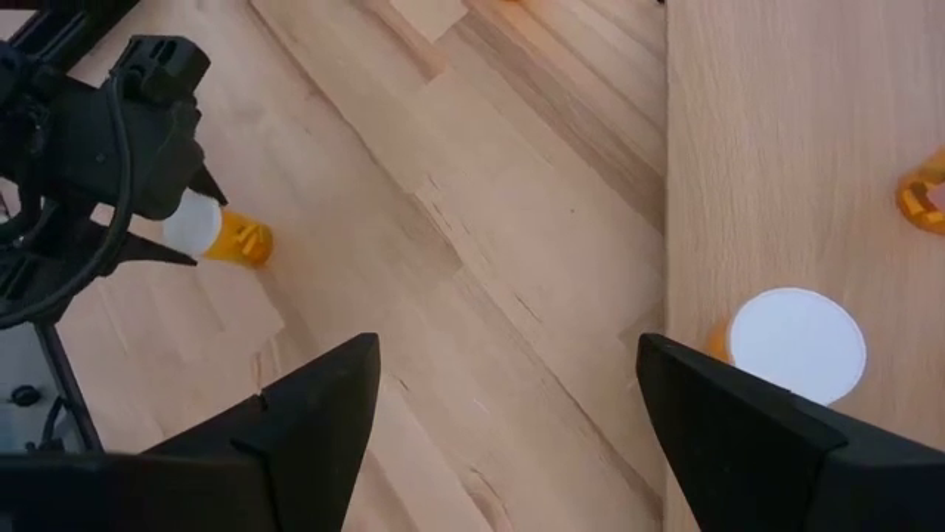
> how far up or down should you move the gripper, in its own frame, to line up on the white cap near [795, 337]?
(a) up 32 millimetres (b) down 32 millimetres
(b)
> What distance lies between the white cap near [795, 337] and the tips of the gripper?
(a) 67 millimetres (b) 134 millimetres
(b)
